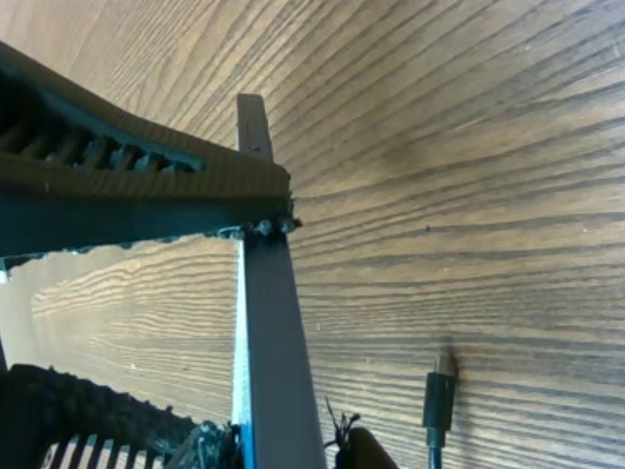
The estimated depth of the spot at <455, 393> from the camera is 203 mm.
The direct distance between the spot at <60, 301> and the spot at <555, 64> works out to 659 mm.
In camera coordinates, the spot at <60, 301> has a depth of 676 mm.
